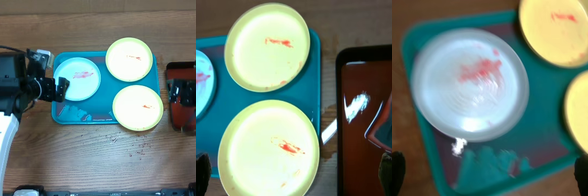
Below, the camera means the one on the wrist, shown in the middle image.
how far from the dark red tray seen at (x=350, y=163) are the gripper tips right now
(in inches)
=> Looks like 8.9 in.
